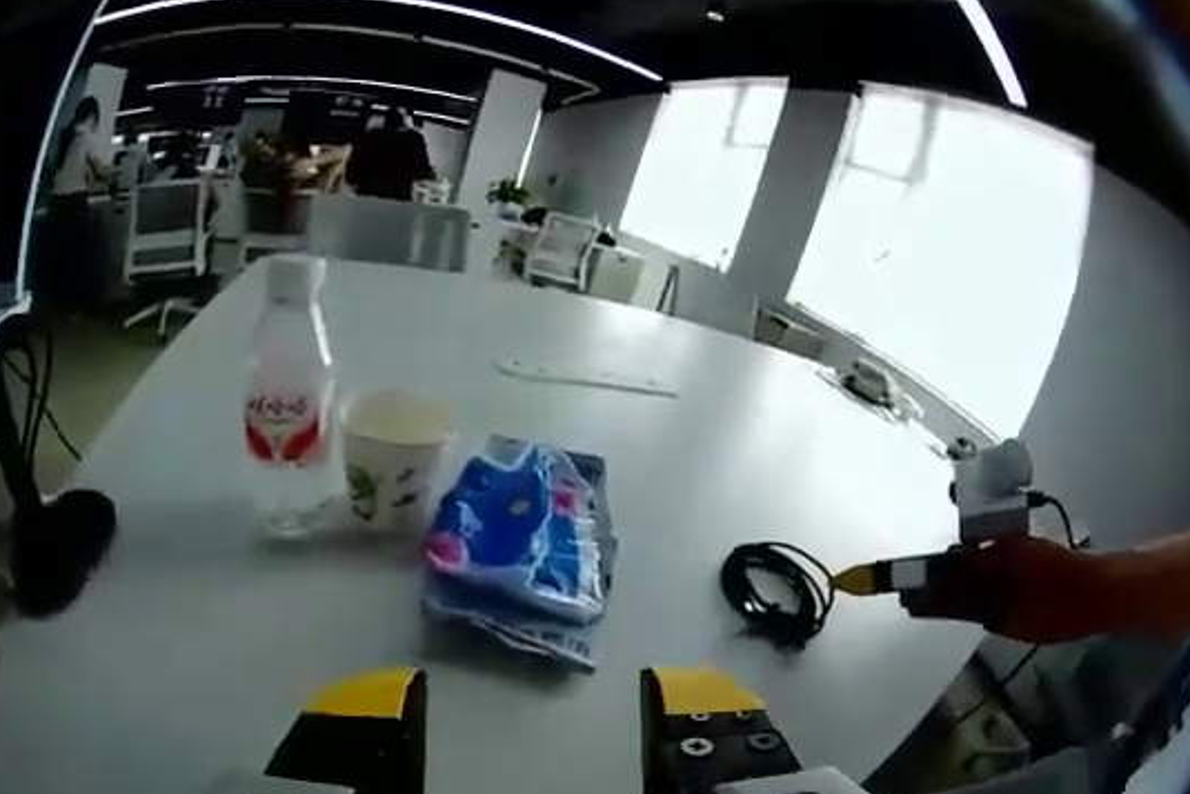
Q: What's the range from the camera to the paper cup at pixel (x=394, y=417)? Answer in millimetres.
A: 298
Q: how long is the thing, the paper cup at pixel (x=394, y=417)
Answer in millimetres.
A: 91
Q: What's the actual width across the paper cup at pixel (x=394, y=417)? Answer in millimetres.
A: 57
